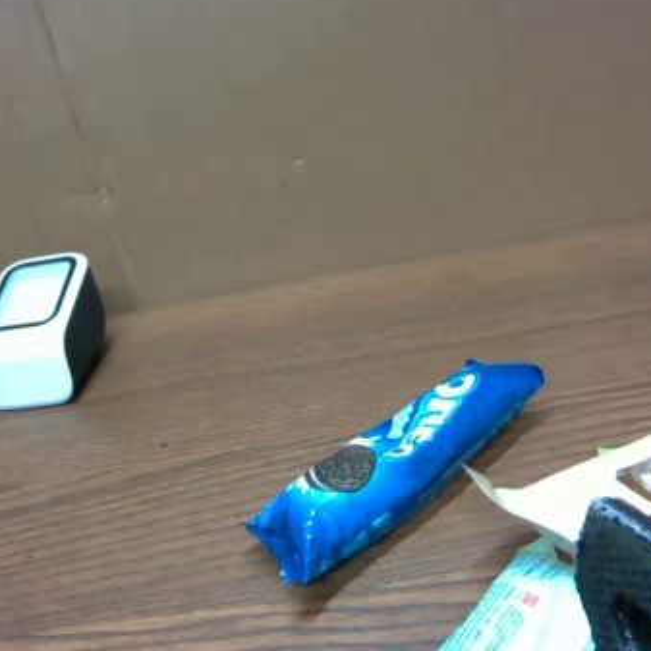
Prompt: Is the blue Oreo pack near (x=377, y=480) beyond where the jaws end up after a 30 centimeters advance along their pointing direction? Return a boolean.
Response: False

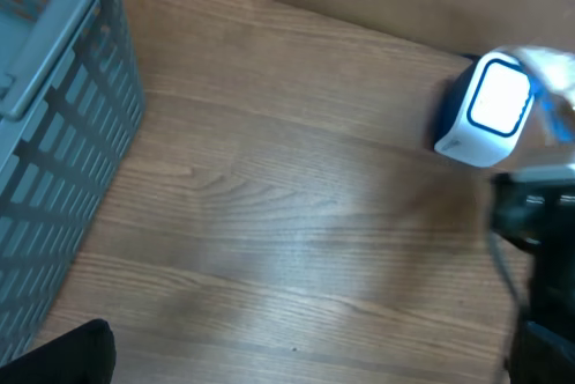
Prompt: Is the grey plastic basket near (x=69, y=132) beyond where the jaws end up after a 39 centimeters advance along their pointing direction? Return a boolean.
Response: False

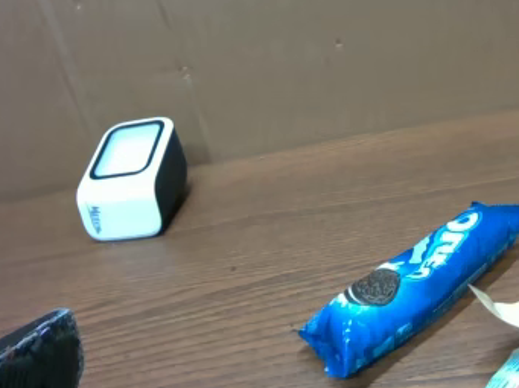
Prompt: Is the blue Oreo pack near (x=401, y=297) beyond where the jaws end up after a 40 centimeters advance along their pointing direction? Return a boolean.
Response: False

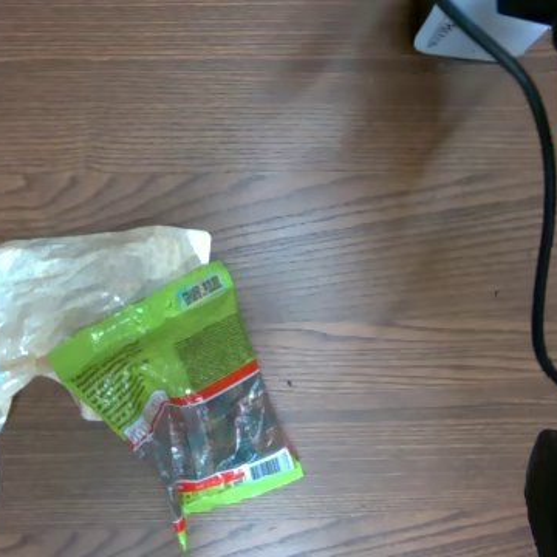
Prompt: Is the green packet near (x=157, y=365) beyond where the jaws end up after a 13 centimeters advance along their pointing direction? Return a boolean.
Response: True

